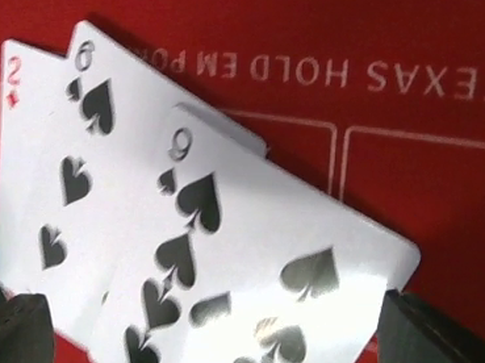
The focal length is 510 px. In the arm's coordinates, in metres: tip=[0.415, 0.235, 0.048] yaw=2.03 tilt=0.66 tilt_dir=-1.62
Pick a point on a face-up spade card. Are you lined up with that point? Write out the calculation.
Face-up spade card: at (251, 282)
Where the gripper would land if it went straight down: (270, 283)
Error right in the picture ≈ -0.005 m
Error up in the picture ≈ -0.001 m
Picture right, in the arm's axes = (cos(yaw), sin(yaw)) = (cos(2.03), sin(2.03)) = (-0.443, 0.896)
Picture up, in the arm's axes = (-sin(yaw), cos(yaw)) = (-0.896, -0.443)
Move = error right × picture right + error up × picture up = -0.005 × (-0.443, 0.896) + (-0.001) × (-0.896, -0.443) = (0.003, -0.004) m
New position = tip + move = (0.415, 0.235) + (0.003, -0.004) = (0.418, 0.231) m
Distance to move = √(0.003² + (-0.004)²) = 0.005 m
Lined up (within 0.02 m)? 0.005 < 0.02, so yes
